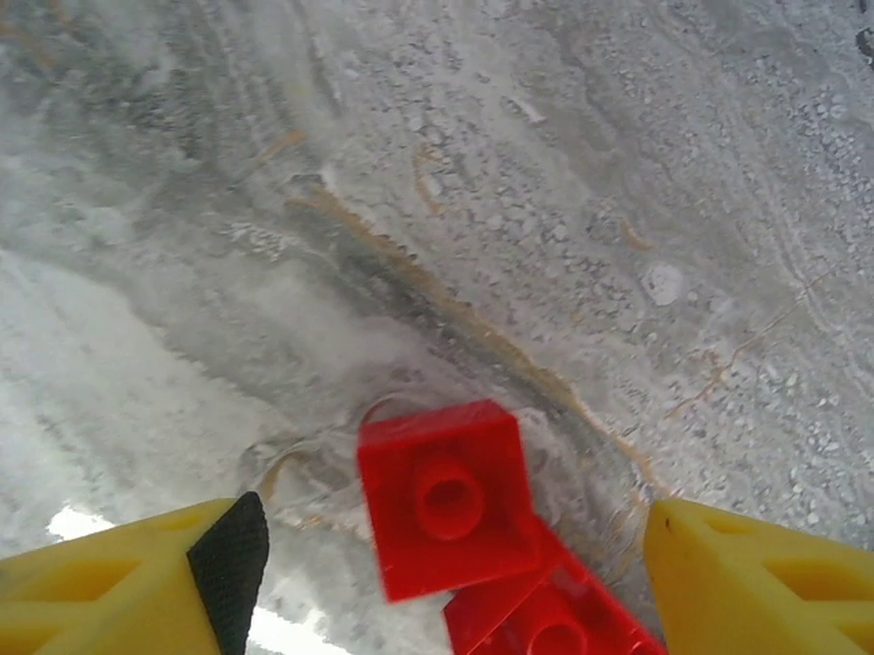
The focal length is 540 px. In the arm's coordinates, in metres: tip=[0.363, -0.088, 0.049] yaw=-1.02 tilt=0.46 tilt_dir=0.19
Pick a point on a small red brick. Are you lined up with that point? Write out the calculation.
Small red brick: at (445, 498)
Where the gripper would land: (438, 501)
Gap right in the picture ≈ 0.002 m
Gap up in the picture ≈ -0.001 m
Picture right, in the arm's axes = (cos(yaw), sin(yaw)) = (cos(-1.02), sin(-1.02)) = (0.523, -0.852)
Picture up, in the arm's axes = (-sin(yaw), cos(yaw)) = (0.852, 0.523)
Move = gap right × picture right + gap up × picture up = 0.002 × (0.523, -0.852) + (-0.001) × (0.852, 0.523) = (0.000, -0.002) m
New position = tip + move = (0.363, -0.088) + (0.000, -0.002) = (0.363, -0.090) m
Length of the move = √(0.000² + (-0.002)²) = 0.002 m
Lined up (within 0.02 m)? 0.002 < 0.02, so yes
